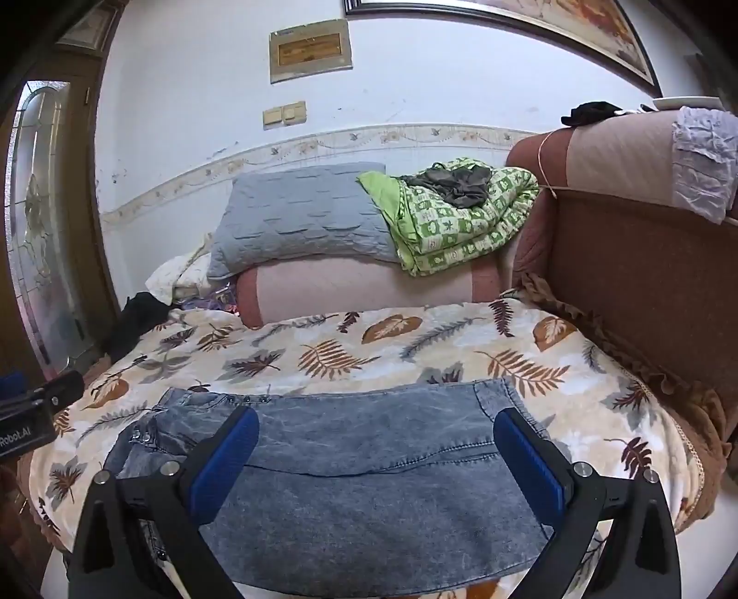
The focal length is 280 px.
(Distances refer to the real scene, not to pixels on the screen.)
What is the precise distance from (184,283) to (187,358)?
299 mm

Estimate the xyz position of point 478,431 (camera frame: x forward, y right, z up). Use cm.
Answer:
(32.3, 13.1, -13.3)

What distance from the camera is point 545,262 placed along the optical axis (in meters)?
0.75

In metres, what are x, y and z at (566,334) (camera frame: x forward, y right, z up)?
(0.522, 0.423, -0.021)

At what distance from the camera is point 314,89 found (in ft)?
2.55

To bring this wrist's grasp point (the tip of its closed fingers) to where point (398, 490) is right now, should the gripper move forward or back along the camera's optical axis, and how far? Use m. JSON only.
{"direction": "forward", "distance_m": 0.147}

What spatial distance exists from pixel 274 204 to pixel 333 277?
0.30 meters

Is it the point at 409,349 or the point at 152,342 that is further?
the point at 152,342

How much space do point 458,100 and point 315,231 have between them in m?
0.78

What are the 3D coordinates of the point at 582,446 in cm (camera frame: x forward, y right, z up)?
(27.5, 27.6, -16.1)

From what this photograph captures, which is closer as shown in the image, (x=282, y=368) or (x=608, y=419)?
(x=608, y=419)

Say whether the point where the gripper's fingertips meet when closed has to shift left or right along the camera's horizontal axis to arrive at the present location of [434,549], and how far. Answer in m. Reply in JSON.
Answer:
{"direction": "right", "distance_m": 0.057}

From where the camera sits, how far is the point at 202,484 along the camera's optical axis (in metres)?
0.06

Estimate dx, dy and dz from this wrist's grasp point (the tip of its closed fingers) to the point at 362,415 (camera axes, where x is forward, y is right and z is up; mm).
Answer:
(272, -19, -97)

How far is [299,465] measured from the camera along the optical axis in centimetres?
31.5

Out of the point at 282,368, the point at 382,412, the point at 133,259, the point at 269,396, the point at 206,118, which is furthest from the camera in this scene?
the point at 133,259

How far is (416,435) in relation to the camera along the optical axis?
1.070 feet

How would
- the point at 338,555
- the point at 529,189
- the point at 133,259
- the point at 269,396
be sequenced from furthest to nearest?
the point at 133,259 > the point at 529,189 > the point at 269,396 > the point at 338,555

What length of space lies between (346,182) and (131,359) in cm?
86.4

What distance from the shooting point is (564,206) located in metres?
0.62

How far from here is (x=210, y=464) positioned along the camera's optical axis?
0.226 ft

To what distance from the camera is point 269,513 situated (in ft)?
0.81

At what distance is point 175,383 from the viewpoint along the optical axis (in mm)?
509

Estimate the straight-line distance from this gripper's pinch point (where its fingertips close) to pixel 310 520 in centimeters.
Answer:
21.7

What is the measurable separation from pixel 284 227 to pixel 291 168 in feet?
1.15

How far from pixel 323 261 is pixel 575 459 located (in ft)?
2.44

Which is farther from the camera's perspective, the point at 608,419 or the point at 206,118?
the point at 206,118
